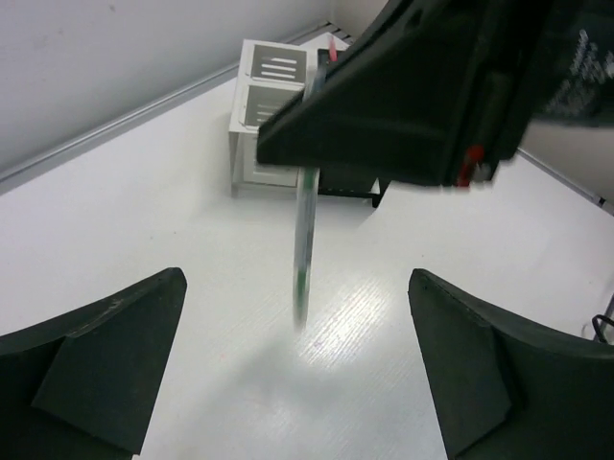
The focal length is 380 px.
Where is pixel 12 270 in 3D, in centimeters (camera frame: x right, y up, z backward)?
(-35.5, -4.3, -44.3)

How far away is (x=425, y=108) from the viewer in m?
0.148

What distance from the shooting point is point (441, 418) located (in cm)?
11.4

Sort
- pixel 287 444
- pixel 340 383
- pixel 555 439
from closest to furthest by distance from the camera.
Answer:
pixel 555 439, pixel 287 444, pixel 340 383

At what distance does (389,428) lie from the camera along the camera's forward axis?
1.327 ft

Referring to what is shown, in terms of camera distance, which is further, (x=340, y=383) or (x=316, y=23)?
(x=316, y=23)

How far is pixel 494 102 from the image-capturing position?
137 mm

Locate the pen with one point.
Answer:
(306,240)

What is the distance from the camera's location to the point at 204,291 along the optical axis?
46.1 centimetres

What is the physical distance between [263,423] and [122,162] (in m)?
0.411

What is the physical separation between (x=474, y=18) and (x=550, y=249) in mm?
546

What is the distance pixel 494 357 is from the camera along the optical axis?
81mm

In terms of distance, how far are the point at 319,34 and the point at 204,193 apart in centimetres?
50.1

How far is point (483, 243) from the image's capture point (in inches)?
21.85

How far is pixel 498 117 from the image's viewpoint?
14.1cm

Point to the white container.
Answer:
(264,115)

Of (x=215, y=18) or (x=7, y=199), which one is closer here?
(x=7, y=199)

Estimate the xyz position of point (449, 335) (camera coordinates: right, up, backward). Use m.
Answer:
(0.040, -0.029, -0.108)

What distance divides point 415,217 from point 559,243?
23.1 cm
